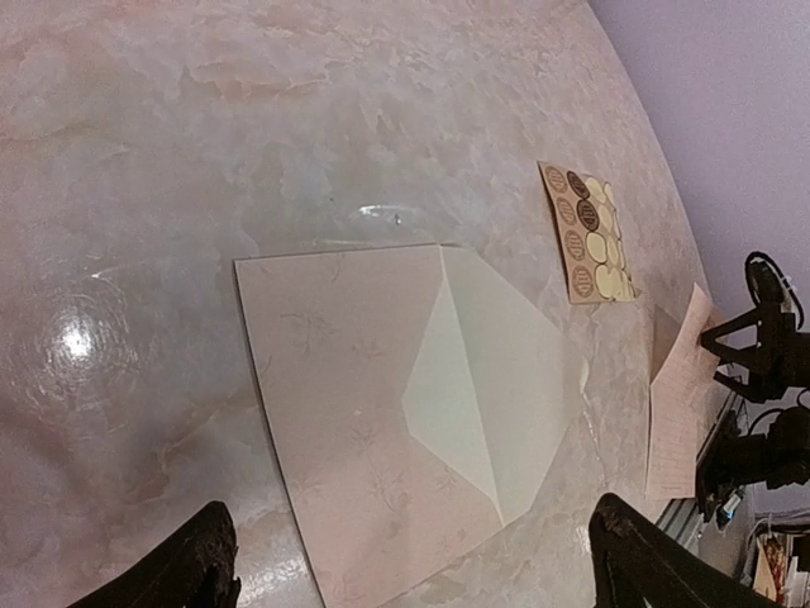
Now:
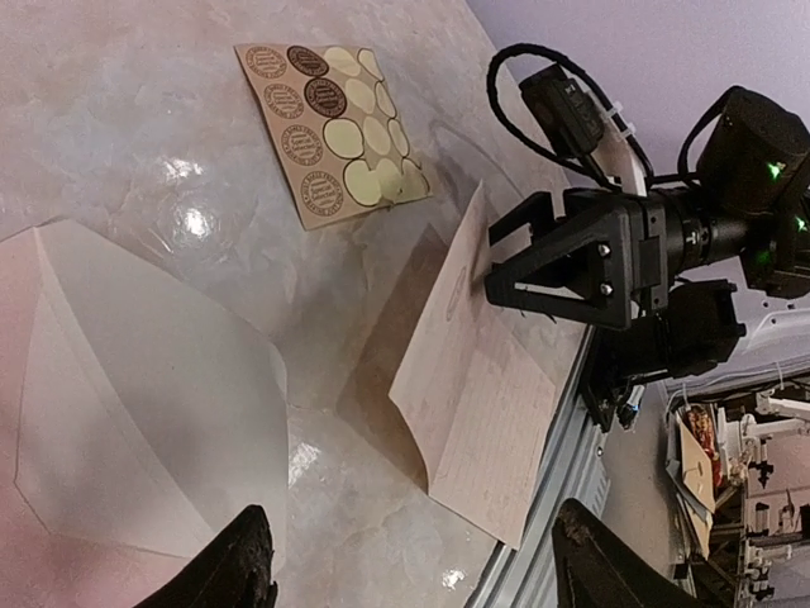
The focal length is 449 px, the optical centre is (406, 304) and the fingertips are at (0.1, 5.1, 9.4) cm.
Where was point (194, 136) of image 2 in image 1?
[519, 219]
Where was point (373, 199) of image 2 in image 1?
[608, 294]
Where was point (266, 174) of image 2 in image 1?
[554, 258]
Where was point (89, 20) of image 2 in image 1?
[458, 113]
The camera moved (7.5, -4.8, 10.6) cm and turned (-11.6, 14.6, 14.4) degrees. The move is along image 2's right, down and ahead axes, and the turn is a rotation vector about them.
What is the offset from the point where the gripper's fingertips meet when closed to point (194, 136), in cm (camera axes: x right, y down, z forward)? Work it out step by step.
In image 1: (519, 219)
Lens distortion: too large to triangulate
Depth by eye ≈ 17.6 cm
Right of the camera ≈ -9.5 cm
Down from the camera ≈ -7.6 cm
Offset = (right, down, depth) − fingertips = (-9.5, -7.6, 17.6) − (0.1, 5.1, 9.4) = (-9.6, -12.7, 8.2) cm
If I closed now, would that point be between the fingertips? no
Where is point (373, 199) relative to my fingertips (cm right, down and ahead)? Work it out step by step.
In image 1: (608, 294)
Lens distortion: too large to triangulate
Depth by eye ≈ 23.9 cm
Right of the camera = (x − centre x) × depth ÷ focal length = (373 − 406) × 23.9 ÷ 449 = -1.8 cm
Down from the camera = (y − centre y) × depth ÷ focal length = (199 − 304) × 23.9 ÷ 449 = -5.6 cm
Offset = (right, down, depth) − fingertips = (-1.8, -5.6, 23.9) − (0.1, 5.1, 9.4) = (-1.9, -10.7, 14.5) cm
If I closed now, would that point be between the fingertips? no
